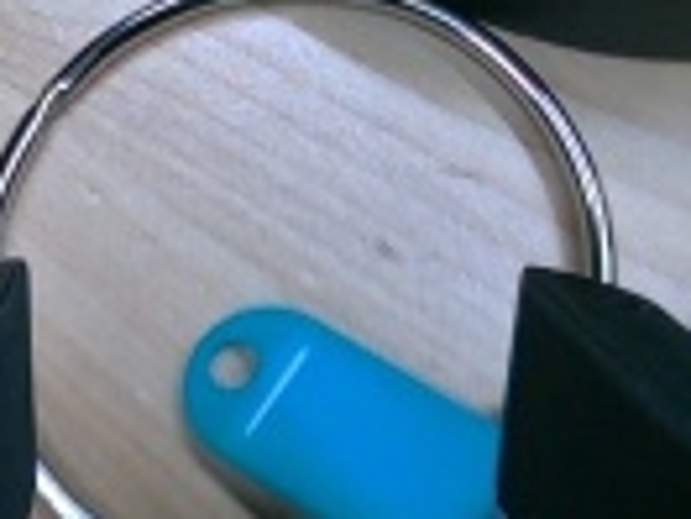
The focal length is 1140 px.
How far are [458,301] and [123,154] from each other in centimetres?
5.0

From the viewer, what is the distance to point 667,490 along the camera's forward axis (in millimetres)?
82

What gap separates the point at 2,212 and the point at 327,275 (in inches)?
1.77

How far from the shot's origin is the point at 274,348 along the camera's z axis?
0.146 m

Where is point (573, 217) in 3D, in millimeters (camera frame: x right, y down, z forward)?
(31, -6, 166)

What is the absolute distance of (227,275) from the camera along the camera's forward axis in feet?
0.507

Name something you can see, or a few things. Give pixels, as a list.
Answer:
- key ring (285, 13)

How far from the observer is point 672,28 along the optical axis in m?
0.164

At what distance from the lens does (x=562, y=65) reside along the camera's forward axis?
172mm

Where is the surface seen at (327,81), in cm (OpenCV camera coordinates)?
(-0.3, -2.5, 16.4)

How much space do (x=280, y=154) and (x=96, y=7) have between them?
0.111ft

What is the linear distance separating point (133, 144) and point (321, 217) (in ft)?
0.092

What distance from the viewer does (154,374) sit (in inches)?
5.88

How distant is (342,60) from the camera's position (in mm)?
166

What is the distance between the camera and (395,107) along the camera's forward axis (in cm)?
16.5
